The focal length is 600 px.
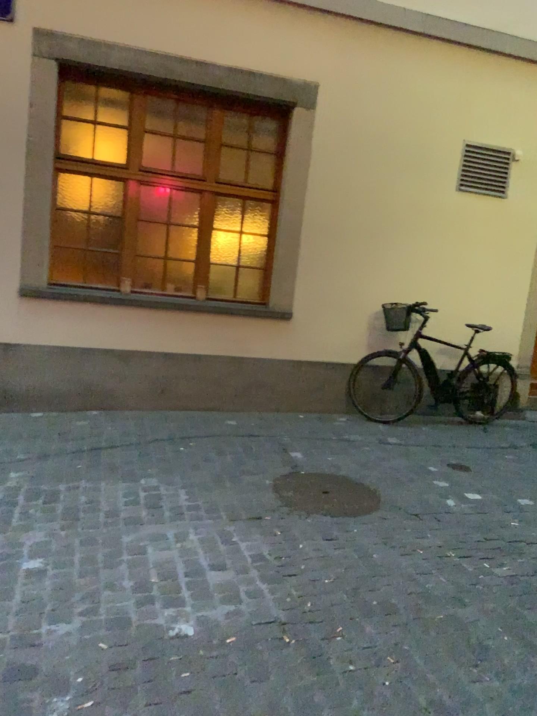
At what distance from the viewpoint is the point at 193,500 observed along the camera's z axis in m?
3.60

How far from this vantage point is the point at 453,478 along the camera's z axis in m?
4.38

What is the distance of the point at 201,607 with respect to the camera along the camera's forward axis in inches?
96.9

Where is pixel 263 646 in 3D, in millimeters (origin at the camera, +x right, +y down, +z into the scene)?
(-17, 1105, 2225)

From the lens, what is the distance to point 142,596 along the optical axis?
8.25ft

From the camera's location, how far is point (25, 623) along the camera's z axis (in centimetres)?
227

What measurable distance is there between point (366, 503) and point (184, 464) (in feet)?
4.24

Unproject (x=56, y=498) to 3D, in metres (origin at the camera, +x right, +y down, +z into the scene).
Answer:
(-1.23, 0.86, 3.48)

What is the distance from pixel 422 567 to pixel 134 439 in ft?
8.12

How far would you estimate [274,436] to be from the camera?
497 cm

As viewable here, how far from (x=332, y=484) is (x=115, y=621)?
203 cm

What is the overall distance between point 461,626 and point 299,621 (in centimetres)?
67

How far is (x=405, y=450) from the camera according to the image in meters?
4.96

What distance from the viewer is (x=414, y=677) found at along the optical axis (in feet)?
6.89

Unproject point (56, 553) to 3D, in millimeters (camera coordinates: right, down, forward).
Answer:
(-1006, 969, 2834)

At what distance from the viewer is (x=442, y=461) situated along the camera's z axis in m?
4.75

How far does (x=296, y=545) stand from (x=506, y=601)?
3.35 feet
